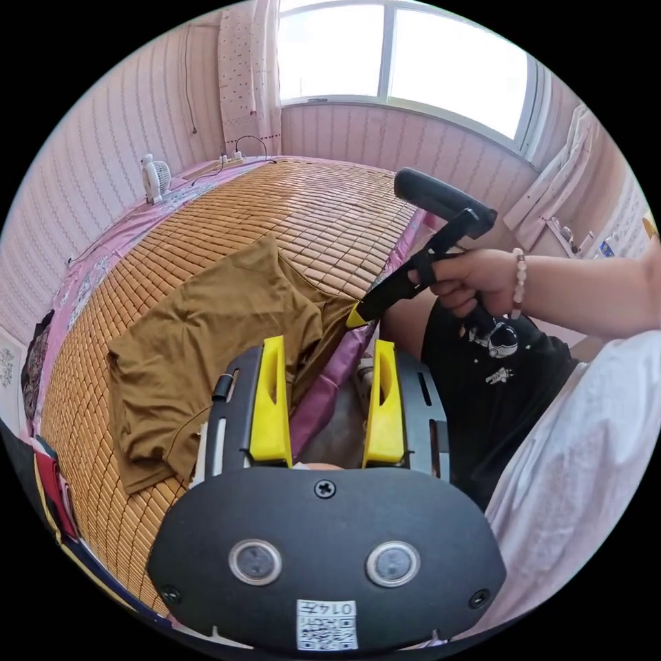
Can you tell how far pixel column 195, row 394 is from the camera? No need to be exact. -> 22 cm
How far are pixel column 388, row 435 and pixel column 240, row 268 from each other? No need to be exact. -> 37 cm
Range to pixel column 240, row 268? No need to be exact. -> 33 cm
